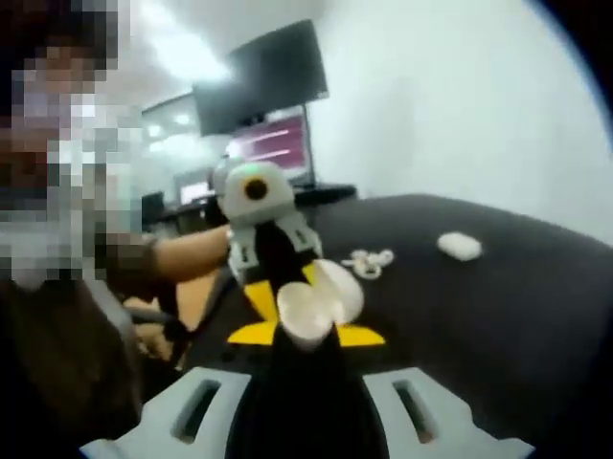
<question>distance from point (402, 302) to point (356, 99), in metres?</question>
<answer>It comes to 1.244 m.</answer>
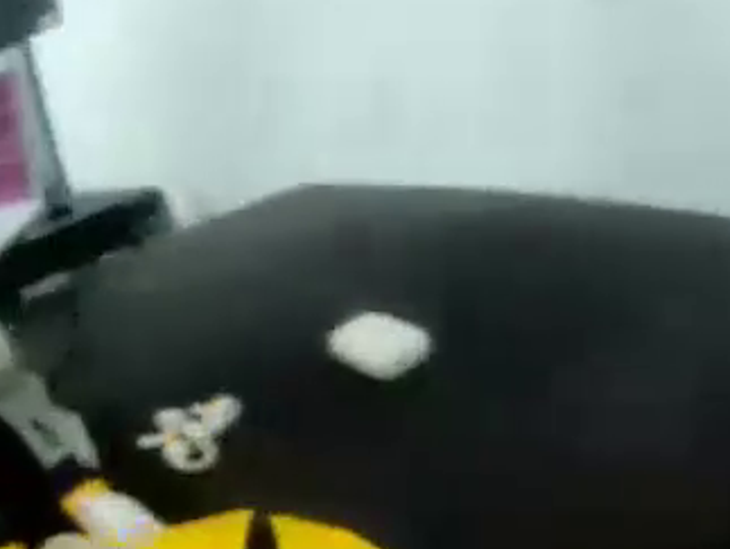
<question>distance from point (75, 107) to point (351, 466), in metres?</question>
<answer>It comes to 1.848 m.</answer>
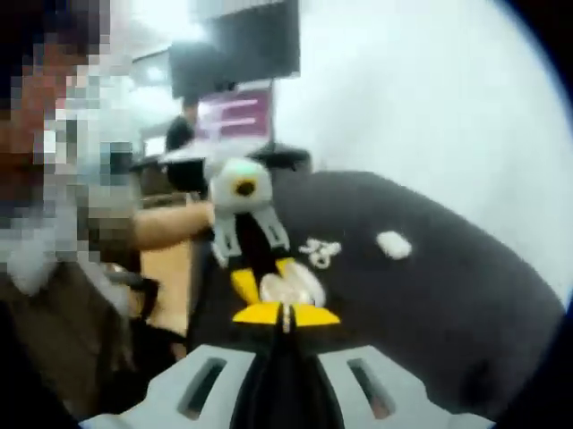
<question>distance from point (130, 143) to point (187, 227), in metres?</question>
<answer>It comes to 2.552 m.</answer>
